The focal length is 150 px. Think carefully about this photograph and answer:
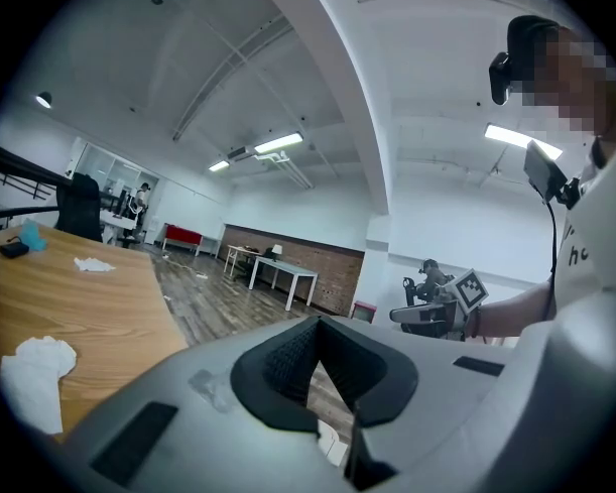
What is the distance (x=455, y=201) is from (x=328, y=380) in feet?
11.10

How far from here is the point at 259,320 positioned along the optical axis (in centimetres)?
203.0

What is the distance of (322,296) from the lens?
127.19 inches

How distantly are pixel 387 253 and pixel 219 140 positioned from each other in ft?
16.77

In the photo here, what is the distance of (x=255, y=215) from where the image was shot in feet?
15.76

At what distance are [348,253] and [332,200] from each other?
1.32m

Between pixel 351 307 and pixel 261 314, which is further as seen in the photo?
pixel 351 307

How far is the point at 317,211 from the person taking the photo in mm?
3630

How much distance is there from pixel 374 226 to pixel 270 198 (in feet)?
10.79

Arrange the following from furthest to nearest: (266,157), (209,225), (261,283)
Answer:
(209,225) > (261,283) > (266,157)

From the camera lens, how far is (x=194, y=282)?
2.46 metres

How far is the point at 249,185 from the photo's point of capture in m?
5.41

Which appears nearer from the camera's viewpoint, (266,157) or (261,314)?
(261,314)

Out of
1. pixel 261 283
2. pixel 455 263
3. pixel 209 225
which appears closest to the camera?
pixel 455 263

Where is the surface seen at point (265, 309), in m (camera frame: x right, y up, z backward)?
(-0.725, -1.065, -2.479)

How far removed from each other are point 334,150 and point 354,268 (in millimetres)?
2518

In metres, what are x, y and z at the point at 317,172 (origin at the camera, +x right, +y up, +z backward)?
(0.222, 1.908, -3.722)

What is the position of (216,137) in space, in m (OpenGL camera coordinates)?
(-2.576, 2.985, -3.368)

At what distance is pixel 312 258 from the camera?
3561 mm

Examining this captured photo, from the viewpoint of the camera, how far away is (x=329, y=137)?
2.57 m

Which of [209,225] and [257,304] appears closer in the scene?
[257,304]

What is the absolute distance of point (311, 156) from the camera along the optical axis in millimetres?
3263

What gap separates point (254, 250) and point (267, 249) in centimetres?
48.8
